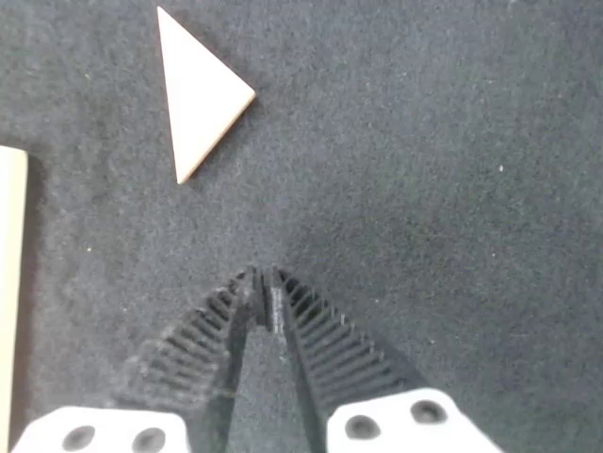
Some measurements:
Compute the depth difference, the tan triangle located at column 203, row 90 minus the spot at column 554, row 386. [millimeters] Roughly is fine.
-26 millimeters.
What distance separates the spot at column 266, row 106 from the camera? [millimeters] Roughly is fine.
130 millimeters.
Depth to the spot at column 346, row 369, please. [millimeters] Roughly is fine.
89 millimeters.
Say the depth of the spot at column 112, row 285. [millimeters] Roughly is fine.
137 millimeters.
